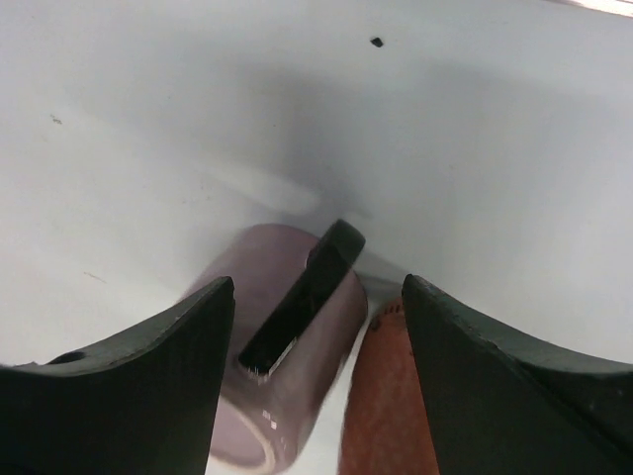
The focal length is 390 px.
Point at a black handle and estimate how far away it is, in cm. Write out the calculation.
Position in the image: (298, 328)
Opposite edges: (288, 290), (318, 311)
Apparent size = √((318 - 288)² + (311 - 290)²) = 37 px
Actual size ≈ 1.3 cm
Distance from the camera = focal length · actual size / apparent size = 390 · 1.3 / 37 = 13.7 cm
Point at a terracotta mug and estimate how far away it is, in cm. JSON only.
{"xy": [381, 417], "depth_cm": 14.9}
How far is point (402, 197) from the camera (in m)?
0.162
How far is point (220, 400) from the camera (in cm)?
13.0
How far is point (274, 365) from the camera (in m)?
0.132
